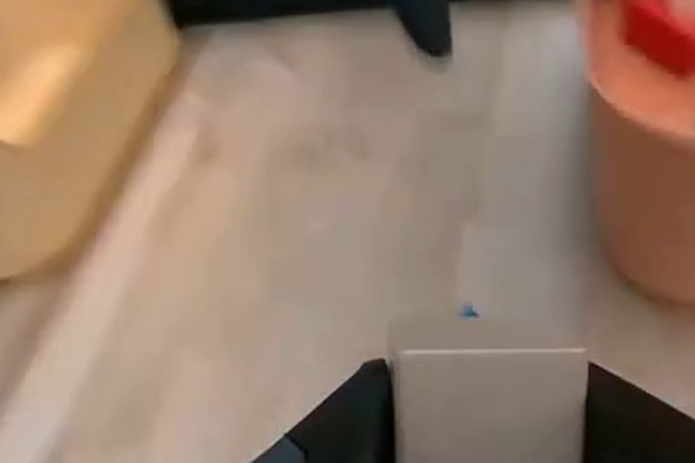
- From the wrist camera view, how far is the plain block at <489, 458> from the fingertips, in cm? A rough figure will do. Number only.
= 2
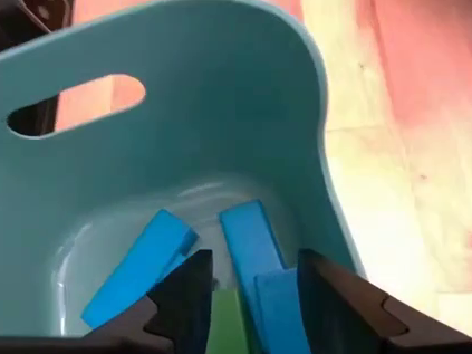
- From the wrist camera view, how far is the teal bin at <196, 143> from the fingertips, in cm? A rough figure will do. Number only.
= 9
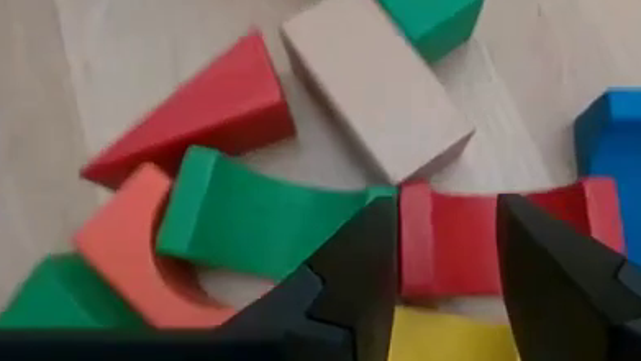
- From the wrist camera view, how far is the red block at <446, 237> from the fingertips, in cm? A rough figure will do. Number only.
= 5
